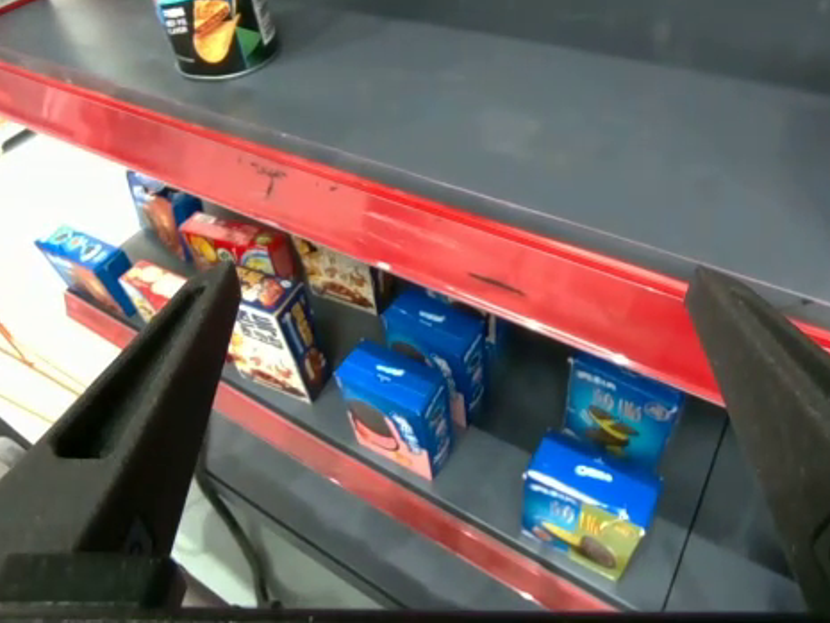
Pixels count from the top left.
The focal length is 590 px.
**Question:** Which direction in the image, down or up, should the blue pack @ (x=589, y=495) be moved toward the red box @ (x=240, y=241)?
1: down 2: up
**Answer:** 2

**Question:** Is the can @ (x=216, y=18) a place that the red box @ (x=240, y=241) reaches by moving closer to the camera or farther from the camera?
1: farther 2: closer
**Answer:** 2

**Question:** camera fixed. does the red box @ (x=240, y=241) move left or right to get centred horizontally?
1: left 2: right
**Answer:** 2

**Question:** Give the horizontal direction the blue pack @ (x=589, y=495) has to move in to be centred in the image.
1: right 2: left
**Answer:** 2

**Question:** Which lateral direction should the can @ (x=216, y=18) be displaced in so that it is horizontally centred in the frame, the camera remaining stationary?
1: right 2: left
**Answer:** 1

